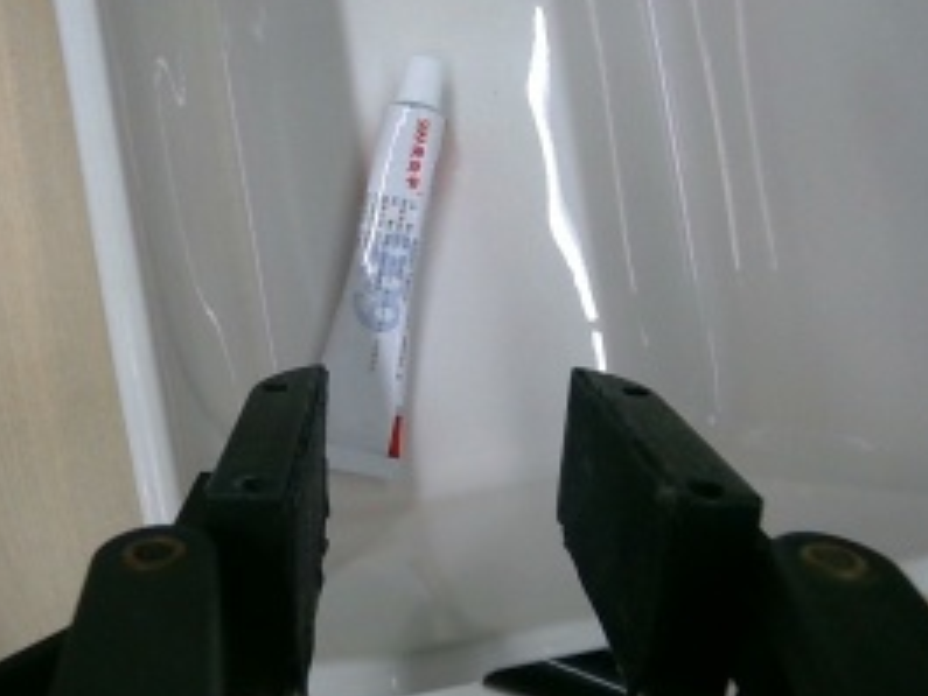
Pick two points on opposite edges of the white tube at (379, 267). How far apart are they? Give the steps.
Physical size: about 13.2 cm
Edge pixels: (354, 470), (404, 78)
Apparent size = sqrt((404 - 354)^2 + (470 - 78)^2) = 395 px
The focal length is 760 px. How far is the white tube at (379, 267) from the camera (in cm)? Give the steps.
Depth = focal length * physical size / apparent size = 760 * 13.2 / 395 = 25.4 cm
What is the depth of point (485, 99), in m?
0.26
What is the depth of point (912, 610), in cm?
6.1
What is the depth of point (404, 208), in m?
0.25
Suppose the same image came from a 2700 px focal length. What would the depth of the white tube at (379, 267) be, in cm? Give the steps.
Depth = focal length * physical size / apparent size = 2700 * 13.2 / 395 = 90.2 cm
